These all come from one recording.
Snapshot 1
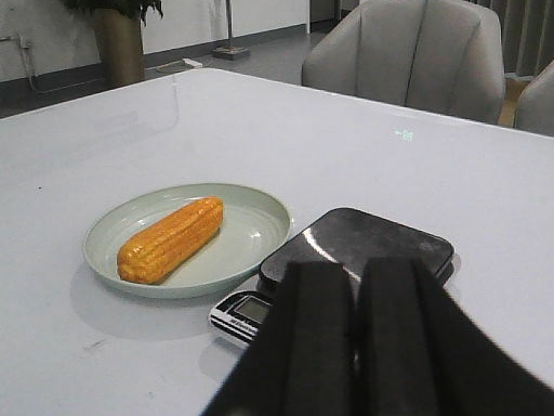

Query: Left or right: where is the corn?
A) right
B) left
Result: B
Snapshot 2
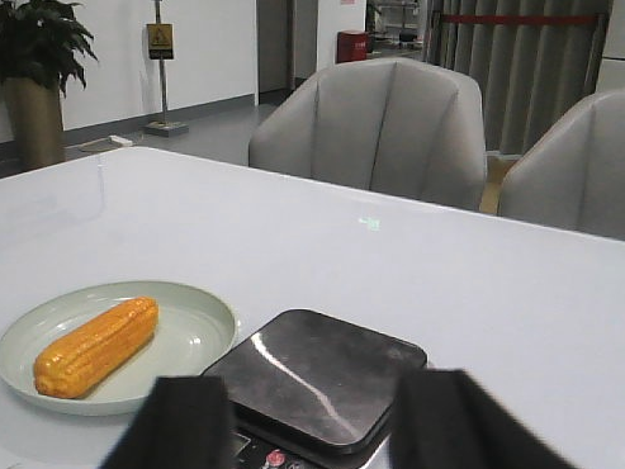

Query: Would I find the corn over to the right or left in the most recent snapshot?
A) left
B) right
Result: A
